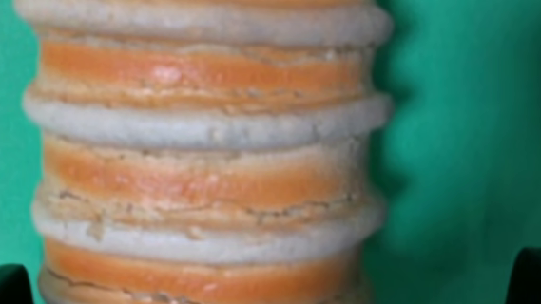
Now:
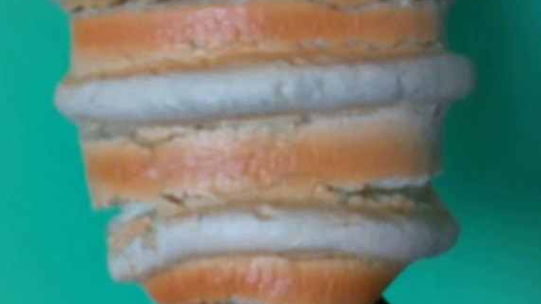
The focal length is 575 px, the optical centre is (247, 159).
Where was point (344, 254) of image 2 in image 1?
moved
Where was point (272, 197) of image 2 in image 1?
moved
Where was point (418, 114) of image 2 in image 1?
moved
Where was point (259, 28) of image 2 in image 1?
moved
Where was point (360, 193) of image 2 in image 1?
moved
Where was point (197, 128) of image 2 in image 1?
moved
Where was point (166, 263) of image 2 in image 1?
moved
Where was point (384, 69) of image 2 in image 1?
moved
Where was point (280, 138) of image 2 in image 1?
moved
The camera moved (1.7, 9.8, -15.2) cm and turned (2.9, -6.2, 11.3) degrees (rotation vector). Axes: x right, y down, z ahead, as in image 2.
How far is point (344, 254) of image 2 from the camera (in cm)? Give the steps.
Same point in image 1: it moved, so can't triangulate
Depth ≈ 7.7 cm
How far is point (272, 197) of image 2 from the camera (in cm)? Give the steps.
Same point in image 1: it moved, so can't triangulate
Depth ≈ 7.7 cm
